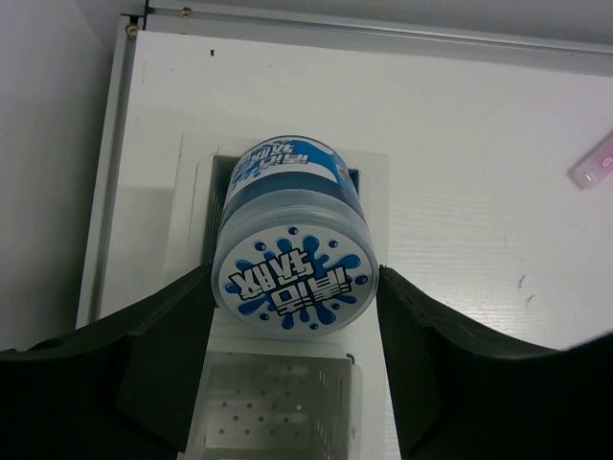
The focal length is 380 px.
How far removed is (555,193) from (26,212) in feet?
1.58

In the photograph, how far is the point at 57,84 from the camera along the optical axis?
364 mm

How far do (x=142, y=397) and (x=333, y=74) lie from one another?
1.073 feet

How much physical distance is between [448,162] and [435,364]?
0.30m

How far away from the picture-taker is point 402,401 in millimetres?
107

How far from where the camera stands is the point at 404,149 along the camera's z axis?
0.34 meters

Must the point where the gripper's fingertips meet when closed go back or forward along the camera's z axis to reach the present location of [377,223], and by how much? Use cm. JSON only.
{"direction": "forward", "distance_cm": 3.9}

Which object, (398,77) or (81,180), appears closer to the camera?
(398,77)

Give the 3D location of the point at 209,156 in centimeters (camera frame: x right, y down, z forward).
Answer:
(-5.0, -3.6, 18.4)

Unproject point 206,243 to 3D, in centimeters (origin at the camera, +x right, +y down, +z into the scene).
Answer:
(-4.9, 0.6, 17.9)

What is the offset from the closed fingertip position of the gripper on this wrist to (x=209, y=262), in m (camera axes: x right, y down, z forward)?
(-0.041, -0.003, 0.028)

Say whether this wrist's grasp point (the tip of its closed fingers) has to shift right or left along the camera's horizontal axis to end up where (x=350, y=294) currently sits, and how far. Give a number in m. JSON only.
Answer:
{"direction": "right", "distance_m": 0.021}

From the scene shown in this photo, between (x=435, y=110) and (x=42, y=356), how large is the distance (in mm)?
359

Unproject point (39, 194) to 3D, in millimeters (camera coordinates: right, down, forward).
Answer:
(-249, -33, 343)

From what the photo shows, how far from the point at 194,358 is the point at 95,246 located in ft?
0.79

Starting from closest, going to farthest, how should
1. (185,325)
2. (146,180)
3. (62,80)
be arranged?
(185,325) → (146,180) → (62,80)

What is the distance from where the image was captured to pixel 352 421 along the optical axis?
0.17 meters

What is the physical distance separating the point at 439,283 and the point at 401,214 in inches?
2.63

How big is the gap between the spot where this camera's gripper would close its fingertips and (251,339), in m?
0.04

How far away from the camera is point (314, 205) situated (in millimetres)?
126

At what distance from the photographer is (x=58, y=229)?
0.36 meters

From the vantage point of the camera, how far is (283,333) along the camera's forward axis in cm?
14.3

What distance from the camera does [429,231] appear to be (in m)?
0.33

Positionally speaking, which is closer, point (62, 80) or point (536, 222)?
point (536, 222)

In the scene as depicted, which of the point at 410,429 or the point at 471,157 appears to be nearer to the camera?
the point at 410,429

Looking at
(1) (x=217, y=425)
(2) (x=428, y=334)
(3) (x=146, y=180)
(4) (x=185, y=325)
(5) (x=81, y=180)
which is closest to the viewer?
(2) (x=428, y=334)

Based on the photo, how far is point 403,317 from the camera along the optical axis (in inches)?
4.13
